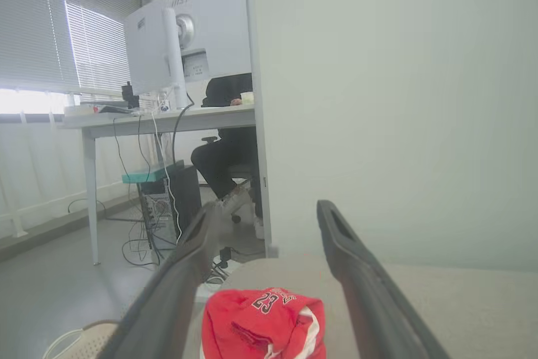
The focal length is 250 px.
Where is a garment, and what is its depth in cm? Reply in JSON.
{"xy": [264, 324], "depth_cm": 32.5}
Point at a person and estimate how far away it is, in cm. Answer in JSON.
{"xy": [224, 150], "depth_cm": 174.7}
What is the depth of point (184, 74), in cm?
108.6
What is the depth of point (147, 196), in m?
1.43
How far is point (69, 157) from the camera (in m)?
2.09
